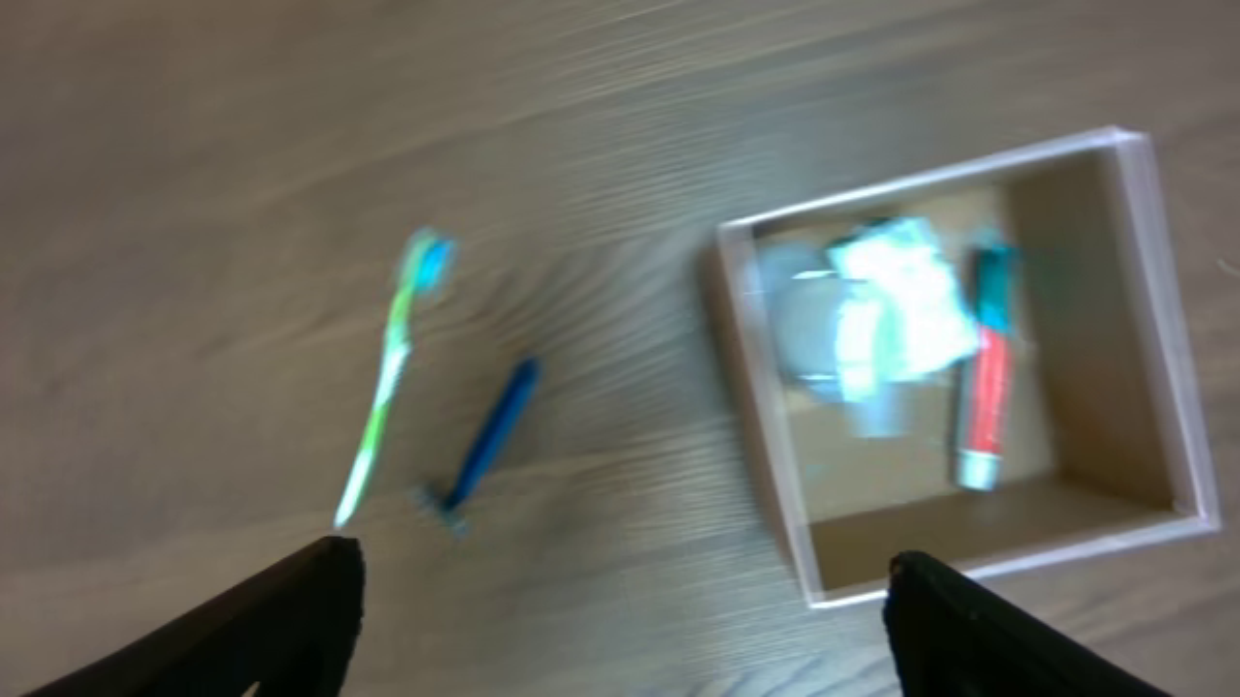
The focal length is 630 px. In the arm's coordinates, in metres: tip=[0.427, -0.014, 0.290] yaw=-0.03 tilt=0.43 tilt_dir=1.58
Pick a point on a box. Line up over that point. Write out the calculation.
Box: at (1105, 490)
Going straight down, the gripper lands at: (628, 394)
Offset right in the picture: about 0.261 m
Offset up in the picture: about -0.044 m
Picture right, in the arm's axes = (cos(yaw), sin(yaw)) = (cos(-0.03), sin(-0.03)) = (1.000, -0.030)
Picture up, in the arm's axes = (-sin(yaw), cos(yaw)) = (0.030, 1.000)
Move = offset right * picture right + offset up * picture up = 0.261 * (1.000, -0.030) + (-0.044) * (0.030, 1.000) = (0.260, -0.052) m
Goal = tip + move = (0.427, -0.014) + (0.260, -0.052) = (0.687, -0.066) m
Distance to move = sqrt(0.260^2 + (-0.052)^2) = 0.265 m
Already lined up (within 0.02 m)? 0.265 >= 0.02, so no
